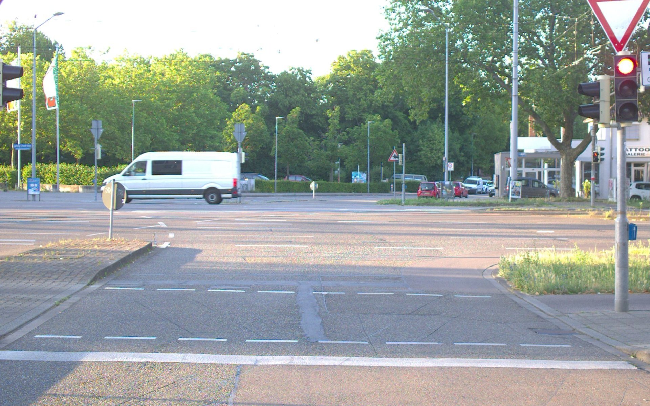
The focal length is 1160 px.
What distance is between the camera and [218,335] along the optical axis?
38.6 feet

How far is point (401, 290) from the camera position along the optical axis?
16.9 meters

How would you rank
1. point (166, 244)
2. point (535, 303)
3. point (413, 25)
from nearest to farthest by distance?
point (535, 303)
point (166, 244)
point (413, 25)

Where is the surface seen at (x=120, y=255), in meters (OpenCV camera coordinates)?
(-3.49, 0.98, 20.05)

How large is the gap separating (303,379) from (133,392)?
1.46m

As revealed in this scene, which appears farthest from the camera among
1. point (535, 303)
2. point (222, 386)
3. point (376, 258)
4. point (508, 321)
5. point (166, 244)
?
point (166, 244)

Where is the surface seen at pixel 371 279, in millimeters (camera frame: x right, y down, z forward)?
(760, 1257, 18103)

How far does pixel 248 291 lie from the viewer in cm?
1605

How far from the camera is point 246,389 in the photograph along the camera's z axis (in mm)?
8792

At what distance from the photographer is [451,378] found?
31.0ft

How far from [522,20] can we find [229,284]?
50.9 meters

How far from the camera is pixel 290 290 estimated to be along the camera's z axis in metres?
16.3

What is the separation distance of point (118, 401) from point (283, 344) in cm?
326

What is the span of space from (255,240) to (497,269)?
7.39m

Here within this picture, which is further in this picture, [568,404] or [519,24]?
[519,24]

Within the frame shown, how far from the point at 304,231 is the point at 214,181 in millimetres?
26831

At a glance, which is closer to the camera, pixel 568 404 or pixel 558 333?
pixel 568 404

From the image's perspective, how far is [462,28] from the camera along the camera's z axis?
64767mm

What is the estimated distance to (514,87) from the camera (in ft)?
231

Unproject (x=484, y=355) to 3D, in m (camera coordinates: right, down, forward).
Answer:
(1.52, 1.45, 10.87)

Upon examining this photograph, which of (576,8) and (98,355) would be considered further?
(576,8)

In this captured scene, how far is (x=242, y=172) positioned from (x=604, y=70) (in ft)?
72.4

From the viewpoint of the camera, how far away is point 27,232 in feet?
91.0
